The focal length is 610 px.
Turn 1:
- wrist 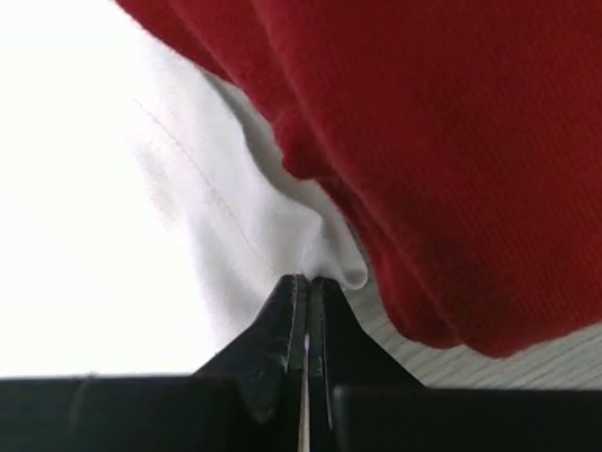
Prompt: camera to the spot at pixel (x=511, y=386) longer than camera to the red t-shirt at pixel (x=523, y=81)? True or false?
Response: true

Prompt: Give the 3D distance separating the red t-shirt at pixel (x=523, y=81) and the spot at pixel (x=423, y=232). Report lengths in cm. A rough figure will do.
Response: 2 centimeters

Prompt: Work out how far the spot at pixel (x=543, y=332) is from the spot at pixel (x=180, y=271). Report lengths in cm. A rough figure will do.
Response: 13 centimeters

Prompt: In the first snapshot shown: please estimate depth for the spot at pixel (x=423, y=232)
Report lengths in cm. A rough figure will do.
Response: 7 centimeters

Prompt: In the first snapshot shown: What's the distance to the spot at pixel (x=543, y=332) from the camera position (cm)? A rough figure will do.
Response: 7 centimeters

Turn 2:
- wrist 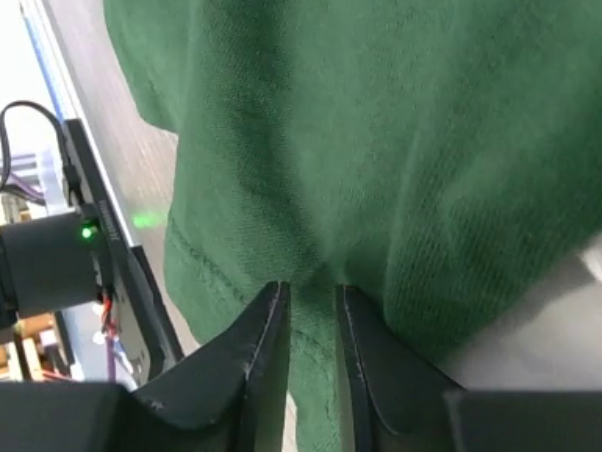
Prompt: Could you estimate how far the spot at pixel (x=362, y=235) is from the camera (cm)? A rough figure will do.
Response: 13 centimeters

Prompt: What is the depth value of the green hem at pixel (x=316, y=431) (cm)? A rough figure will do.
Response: 16 centimeters

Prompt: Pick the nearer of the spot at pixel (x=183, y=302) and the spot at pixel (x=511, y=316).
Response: the spot at pixel (x=511, y=316)

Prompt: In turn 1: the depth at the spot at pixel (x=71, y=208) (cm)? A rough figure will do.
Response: 19 centimeters

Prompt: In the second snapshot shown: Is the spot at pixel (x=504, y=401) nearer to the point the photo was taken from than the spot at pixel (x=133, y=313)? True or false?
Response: true

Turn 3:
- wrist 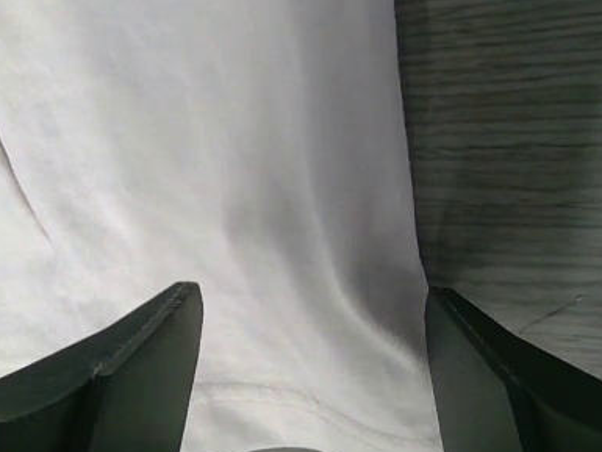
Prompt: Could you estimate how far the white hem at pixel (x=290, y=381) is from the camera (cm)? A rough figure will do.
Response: 19 centimeters

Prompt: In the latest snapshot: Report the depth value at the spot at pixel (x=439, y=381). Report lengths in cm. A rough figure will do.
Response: 13 centimeters

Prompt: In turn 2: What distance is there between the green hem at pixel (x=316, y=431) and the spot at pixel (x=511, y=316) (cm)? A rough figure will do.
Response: 8 centimeters

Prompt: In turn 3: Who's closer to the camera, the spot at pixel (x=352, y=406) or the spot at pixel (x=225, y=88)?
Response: the spot at pixel (x=225, y=88)

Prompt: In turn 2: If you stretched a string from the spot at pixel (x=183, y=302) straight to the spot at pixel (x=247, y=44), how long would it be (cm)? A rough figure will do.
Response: 9 centimeters

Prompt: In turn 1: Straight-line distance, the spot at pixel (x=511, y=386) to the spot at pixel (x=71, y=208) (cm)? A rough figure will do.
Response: 14 centimeters

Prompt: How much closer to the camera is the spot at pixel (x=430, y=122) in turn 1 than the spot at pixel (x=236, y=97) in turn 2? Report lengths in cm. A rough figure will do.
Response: 9 centimeters

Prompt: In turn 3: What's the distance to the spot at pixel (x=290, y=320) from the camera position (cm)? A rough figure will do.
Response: 18 centimeters

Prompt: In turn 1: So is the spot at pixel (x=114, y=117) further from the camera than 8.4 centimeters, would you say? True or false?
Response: true

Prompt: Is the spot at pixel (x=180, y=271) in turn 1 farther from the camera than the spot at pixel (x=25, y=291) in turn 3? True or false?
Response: false

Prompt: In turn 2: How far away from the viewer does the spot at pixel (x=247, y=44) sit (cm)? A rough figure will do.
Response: 14 centimeters

